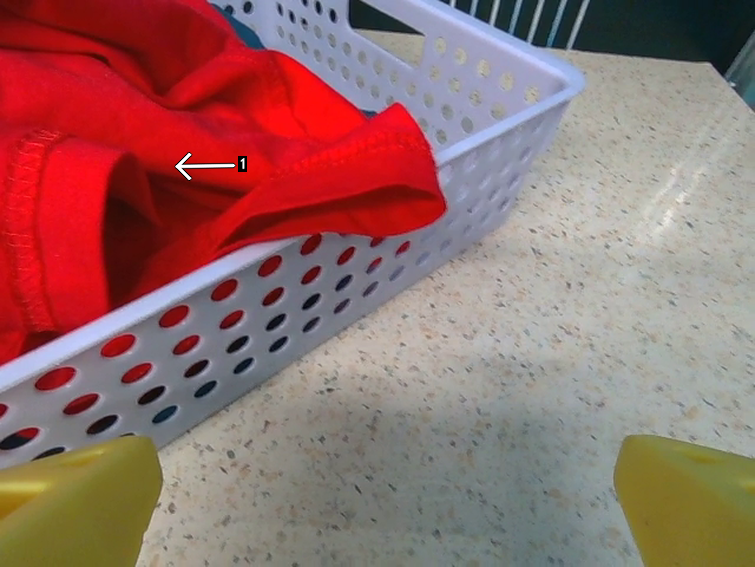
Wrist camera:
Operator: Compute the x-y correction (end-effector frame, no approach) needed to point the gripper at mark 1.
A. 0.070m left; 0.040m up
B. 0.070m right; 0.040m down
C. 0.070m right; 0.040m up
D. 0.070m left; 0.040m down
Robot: A
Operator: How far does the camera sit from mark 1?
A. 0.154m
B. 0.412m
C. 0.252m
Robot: A
